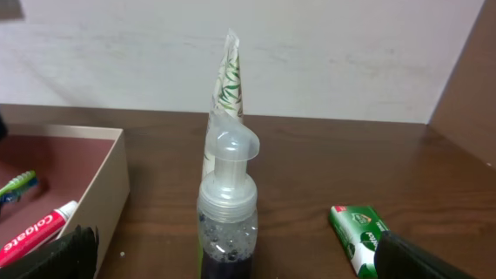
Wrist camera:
On a slide of this picture viewed from its reverse side, which way from the bottle at pixel 226,201 is the green packet at pixel 356,222, right or left?
[a] left
[b] right
Answer: a
A guess about which side of the green packet at pixel 356,222 the bottle at pixel 226,201 is on turned out correct. Which side was guessed, right or left?
[a] left
[b] right
Answer: a
Relative to the bottle at pixel 226,201, does the green packet at pixel 356,222 belong to the background or the foreground of the shot?
[a] the foreground
[b] the background
Answer: b
Would a camera move just long enough to touch the green packet at pixel 356,222 be too short to touch the bottle at pixel 226,201?
[a] no
[b] yes
Answer: a
